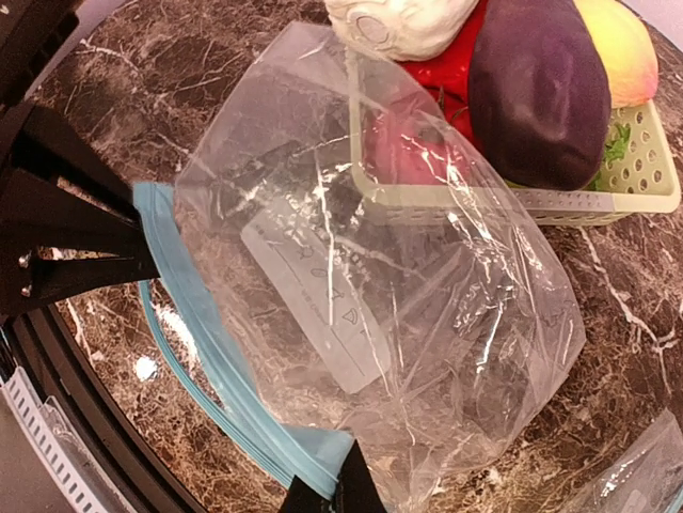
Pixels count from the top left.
Query: Less than 90 millimetres from the camera: is that where the spot at (x=445, y=266) is? Reply YES or NO.
Result: NO
Query: ok so the spot at (x=426, y=195) and the spot at (x=316, y=216), which one is further away from the camera in this shot
Result: the spot at (x=316, y=216)
Query: I want to know how far the spot at (x=575, y=265) is from the camera. Roughly is fine.
Result: 230 millimetres
Query: How far from the camera would you say the spot at (x=146, y=484) is? Roughly is fine.
Result: 226 millimetres
Query: What's the depth of the spot at (x=338, y=278) in this frame? Roughly is fine.
Result: 210 millimetres
